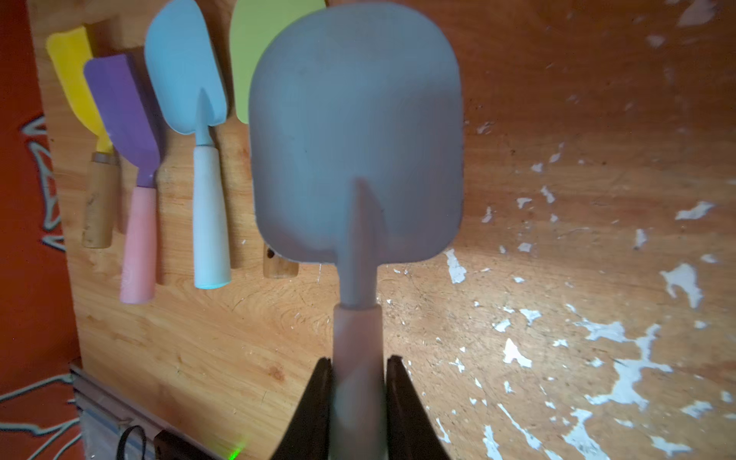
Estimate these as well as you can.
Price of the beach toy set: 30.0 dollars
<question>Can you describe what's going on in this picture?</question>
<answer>A gripper holds a grey-blue toy shovel above a worn wooden surface. More colourful shovels lie on the wood toward the upper left, and something red with pale lines on it is at the left edge.</answer>
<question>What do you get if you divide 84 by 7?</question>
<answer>84 divided by 7 is 12.</answer>
<question>Is the point at (666, 335) or is the point at (382, 357) the farther one from the camera?</question>
<answer>the point at (666, 335)</answer>
<question>Tell me the distance between the camera and the grey-blue shovel seen at (357, 132). I need it in millimeters.</question>
<answer>approx. 88 mm</answer>
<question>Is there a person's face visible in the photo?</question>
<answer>No, there is no face in view.</answer>
<question>Estimate how far from the lens the point at (232, 92) is. I need it in millimeters.</question>
<answer>approx. 199 mm</answer>
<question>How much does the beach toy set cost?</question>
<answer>The beach toy set costs 30.0 dollars.</answer>
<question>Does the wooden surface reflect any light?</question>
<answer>Yes, there is a soft bright glare on the wood toward the lower right.</answer>
